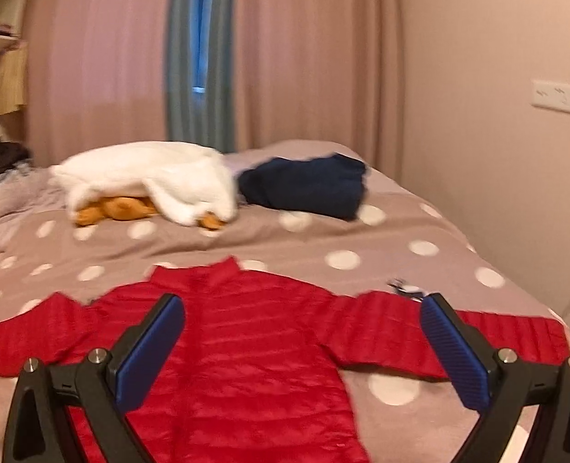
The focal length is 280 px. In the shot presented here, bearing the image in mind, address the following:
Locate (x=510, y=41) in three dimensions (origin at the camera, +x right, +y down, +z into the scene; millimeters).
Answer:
(753, -634, 543)

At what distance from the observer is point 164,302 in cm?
10.5

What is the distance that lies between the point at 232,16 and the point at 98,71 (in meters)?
0.776

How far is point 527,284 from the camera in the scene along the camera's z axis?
67.5 cm

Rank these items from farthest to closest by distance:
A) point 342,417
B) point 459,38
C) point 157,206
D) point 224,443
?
point 459,38 → point 157,206 → point 342,417 → point 224,443

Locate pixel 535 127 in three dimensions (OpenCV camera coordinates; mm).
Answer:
(780, -314, 566)

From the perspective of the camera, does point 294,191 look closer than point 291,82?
Yes

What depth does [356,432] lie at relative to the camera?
233 millimetres

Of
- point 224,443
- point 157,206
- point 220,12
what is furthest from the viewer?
point 220,12

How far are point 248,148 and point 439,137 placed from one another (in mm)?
927

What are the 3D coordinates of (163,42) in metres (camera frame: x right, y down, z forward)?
(-0.627, -0.917, 1.065)

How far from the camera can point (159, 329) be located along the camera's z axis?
0.312 feet

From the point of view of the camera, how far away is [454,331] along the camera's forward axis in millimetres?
85

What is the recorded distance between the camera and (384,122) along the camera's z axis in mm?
1378

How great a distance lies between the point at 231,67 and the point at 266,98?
24.0cm

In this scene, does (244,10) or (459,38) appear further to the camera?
(244,10)

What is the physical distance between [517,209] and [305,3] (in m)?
1.336

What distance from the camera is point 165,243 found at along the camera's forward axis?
2.025ft

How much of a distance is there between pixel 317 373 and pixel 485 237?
95.0 cm

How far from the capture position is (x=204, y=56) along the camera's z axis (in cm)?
111.7

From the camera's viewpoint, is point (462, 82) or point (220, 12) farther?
point (220, 12)

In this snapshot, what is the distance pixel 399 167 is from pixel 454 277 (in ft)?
3.803

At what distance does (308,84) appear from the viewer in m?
1.262
